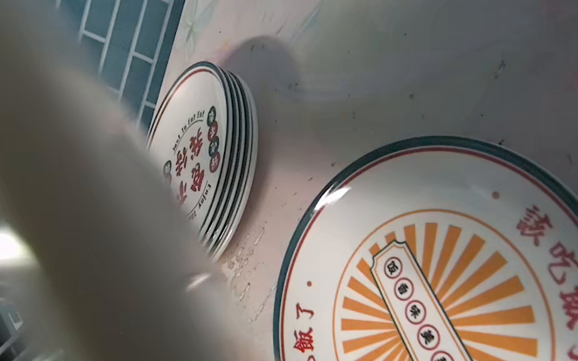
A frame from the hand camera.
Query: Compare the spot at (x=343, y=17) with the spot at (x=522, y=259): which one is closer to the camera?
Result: the spot at (x=522, y=259)
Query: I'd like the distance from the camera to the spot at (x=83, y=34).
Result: 60.3 cm
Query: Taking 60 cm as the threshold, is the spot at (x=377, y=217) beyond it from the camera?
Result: no
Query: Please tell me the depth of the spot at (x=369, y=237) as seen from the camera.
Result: 27.4 cm
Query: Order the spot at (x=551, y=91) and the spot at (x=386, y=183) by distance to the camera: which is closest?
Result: the spot at (x=551, y=91)
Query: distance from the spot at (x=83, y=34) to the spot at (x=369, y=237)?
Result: 54.2 cm
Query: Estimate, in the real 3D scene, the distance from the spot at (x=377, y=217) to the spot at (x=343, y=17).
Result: 15.3 cm
